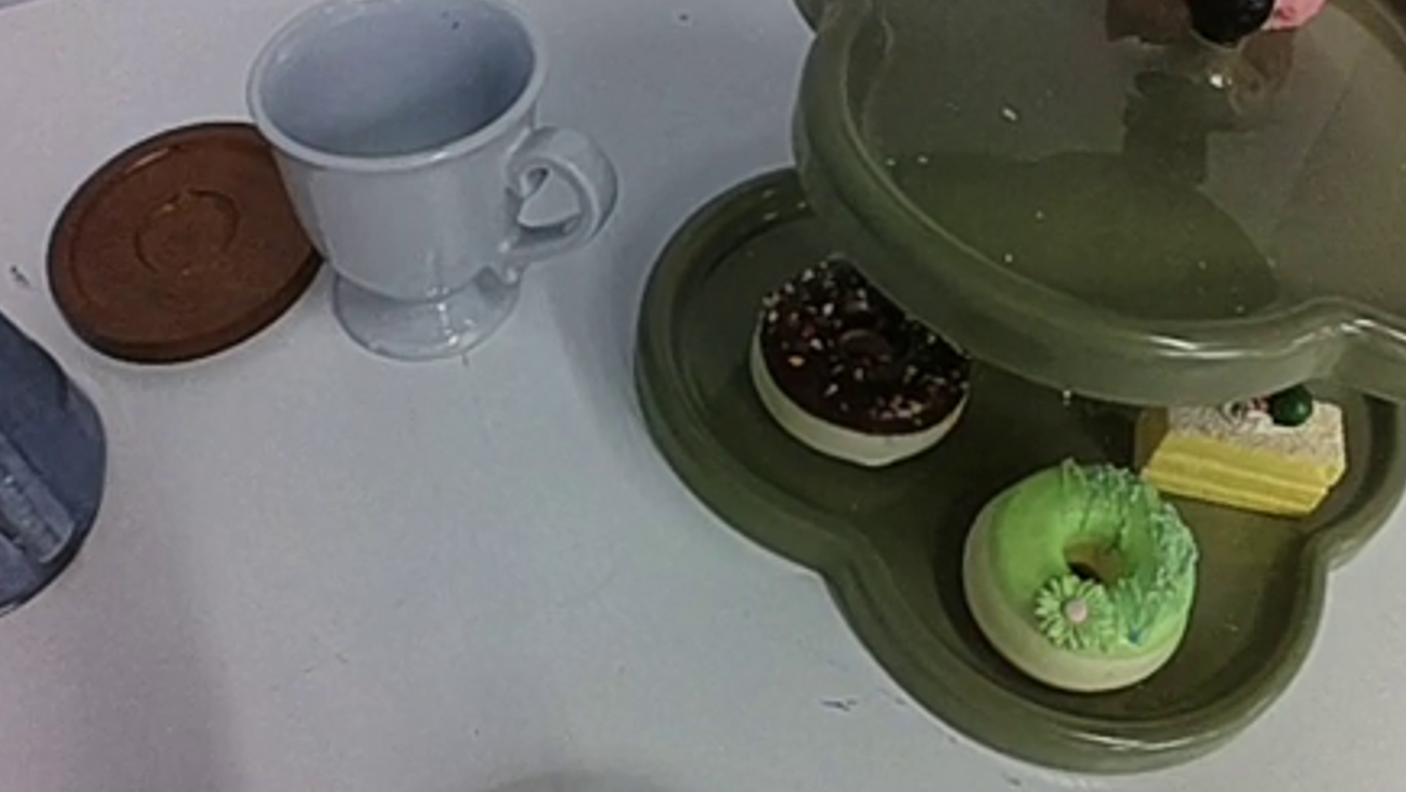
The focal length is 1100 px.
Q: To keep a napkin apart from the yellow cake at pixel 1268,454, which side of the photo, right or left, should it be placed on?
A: Left
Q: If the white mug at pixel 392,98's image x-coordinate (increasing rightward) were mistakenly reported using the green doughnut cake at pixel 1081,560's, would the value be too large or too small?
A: Too large
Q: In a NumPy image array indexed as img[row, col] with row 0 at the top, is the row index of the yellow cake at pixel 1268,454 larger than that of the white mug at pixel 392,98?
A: Yes
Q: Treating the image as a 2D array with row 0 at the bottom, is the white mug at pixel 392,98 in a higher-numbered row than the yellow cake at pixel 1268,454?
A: Yes
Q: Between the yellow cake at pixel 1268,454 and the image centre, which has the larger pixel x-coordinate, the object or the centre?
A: The object
